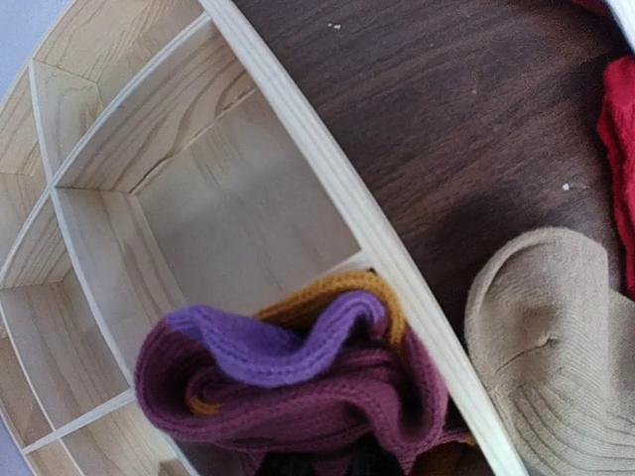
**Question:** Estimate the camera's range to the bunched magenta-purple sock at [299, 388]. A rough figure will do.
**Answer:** 6 cm.

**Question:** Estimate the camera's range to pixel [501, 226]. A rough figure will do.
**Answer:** 11 cm.

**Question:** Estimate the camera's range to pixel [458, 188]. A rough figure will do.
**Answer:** 11 cm.

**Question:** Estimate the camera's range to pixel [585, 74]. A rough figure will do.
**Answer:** 9 cm.

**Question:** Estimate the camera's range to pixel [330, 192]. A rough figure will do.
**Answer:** 7 cm.

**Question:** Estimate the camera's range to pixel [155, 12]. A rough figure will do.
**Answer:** 13 cm.

